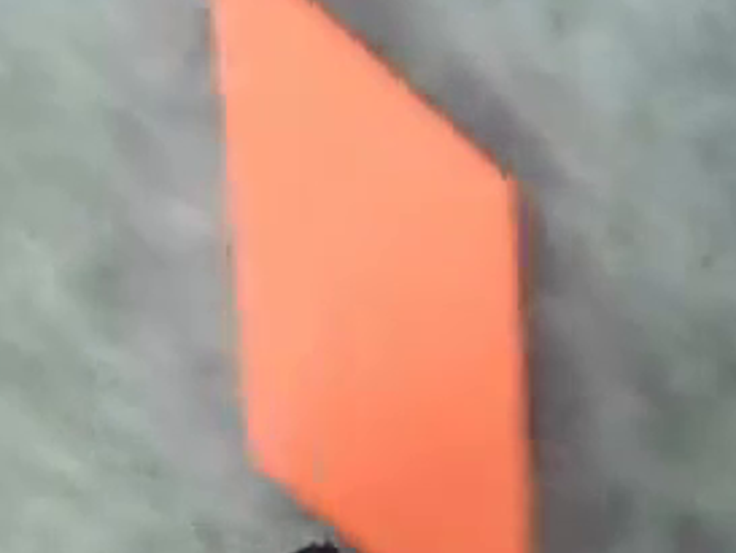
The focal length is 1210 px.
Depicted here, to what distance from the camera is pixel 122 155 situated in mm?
119

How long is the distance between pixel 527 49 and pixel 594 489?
0.04 meters

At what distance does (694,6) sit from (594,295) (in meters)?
0.03

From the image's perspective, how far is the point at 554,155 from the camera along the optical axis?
0.12 meters

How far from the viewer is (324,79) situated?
11.0cm

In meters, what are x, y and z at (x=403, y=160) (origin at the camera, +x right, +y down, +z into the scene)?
(0.003, -0.010, 0.110)

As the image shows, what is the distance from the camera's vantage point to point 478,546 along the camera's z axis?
0.372 ft

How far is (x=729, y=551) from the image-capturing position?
0.388ft

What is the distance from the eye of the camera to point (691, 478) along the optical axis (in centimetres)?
11.8

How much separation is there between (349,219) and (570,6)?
29mm

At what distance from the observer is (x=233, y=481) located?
0.397 feet

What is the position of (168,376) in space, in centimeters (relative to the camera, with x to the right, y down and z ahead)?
(-2.0, 1.0, 12.0)

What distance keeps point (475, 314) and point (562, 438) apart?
17mm

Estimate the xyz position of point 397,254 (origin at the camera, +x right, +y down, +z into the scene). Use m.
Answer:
(0.003, -0.002, 0.111)

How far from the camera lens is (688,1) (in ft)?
0.37

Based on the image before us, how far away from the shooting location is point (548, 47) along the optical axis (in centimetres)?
11.5
